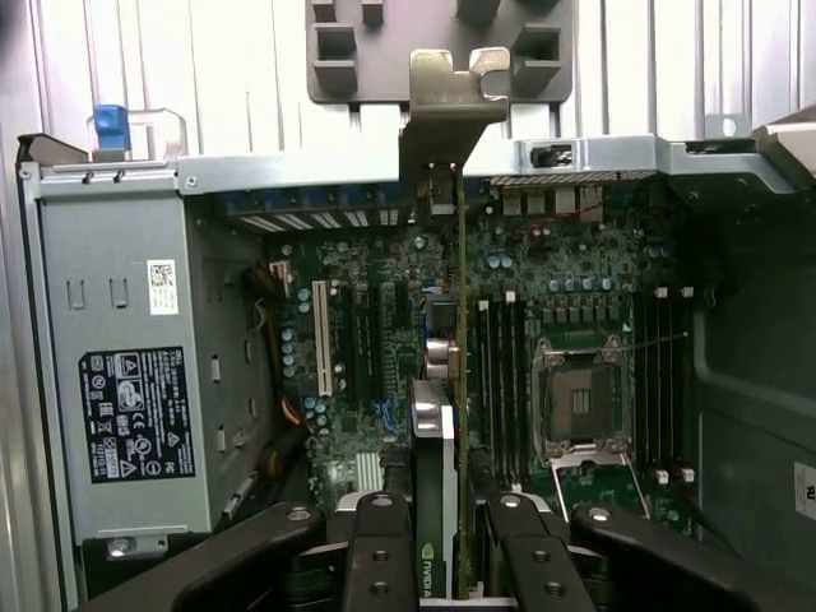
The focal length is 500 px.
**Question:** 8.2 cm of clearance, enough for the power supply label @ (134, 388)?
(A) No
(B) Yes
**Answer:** (B) Yes

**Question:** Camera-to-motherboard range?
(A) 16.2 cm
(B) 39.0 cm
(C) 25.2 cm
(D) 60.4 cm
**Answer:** (B) 39.0 cm

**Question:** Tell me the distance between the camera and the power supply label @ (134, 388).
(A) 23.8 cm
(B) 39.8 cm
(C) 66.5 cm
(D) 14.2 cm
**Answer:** (A) 23.8 cm

